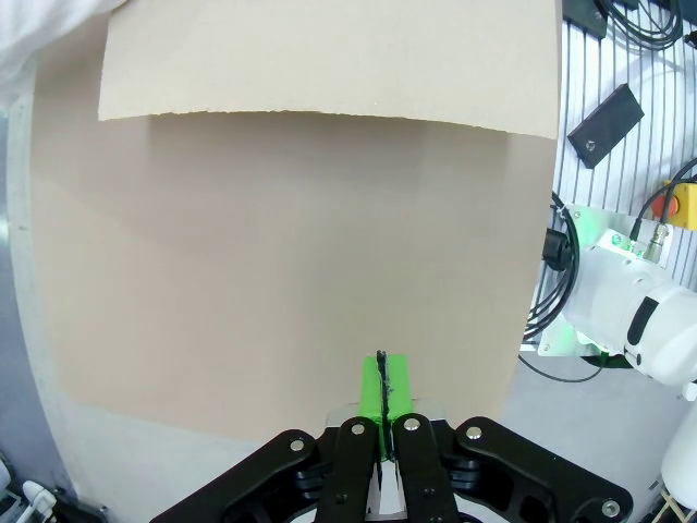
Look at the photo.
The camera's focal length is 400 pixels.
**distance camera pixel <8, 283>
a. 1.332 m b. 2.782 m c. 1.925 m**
a.

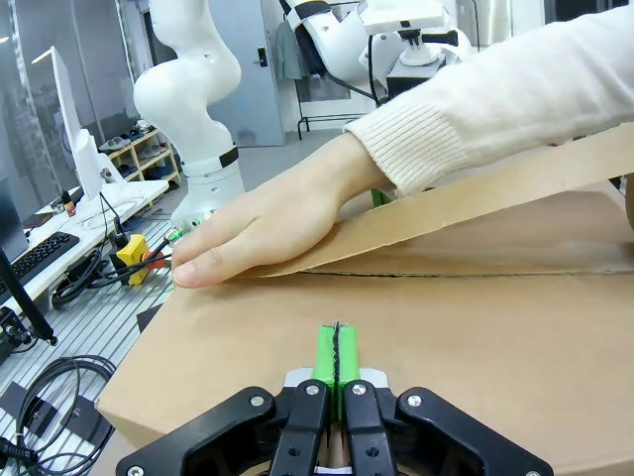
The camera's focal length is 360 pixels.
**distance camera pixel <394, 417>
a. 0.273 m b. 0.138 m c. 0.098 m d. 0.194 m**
c.

